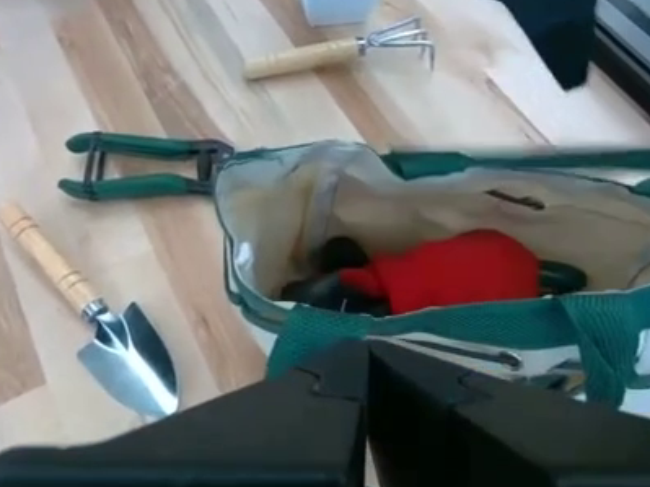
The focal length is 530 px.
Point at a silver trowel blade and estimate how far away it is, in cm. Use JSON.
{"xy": [124, 357], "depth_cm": 31.1}
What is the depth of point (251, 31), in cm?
45.3
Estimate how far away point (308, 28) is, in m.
0.459
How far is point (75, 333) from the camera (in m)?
0.323
